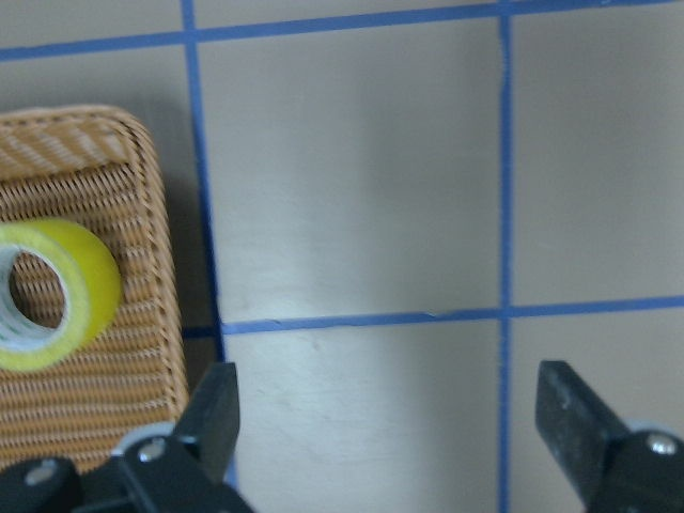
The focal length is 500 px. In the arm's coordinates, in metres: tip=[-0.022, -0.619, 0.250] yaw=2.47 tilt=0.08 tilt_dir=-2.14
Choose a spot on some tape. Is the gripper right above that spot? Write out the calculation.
Tape: pixel (83, 266)
Going straight down, the gripper lands at: (374, 264)
Offset right in the image: about -0.212 m
Offset up in the image: about 0.009 m
Image right, in the arm's axes = (cos(yaw), sin(yaw)) = (cos(2.47), sin(2.47)) = (-0.783, 0.622)
Image up, in the arm's axes = (-sin(yaw), cos(yaw)) = (-0.622, -0.783)
Move = offset right * image right + offset up * image up = -0.212 * (-0.783, 0.622) + 0.009 * (-0.622, -0.783) = (0.160, -0.139) m
Goal = tip + move = (-0.022, -0.619) + (0.160, -0.139) = (0.138, -0.758) m
Distance to move = sqrt(0.160^2 + (-0.139)^2) = 0.212 m
Lined up (within 0.02 m)? 0.212 >= 0.02, so no
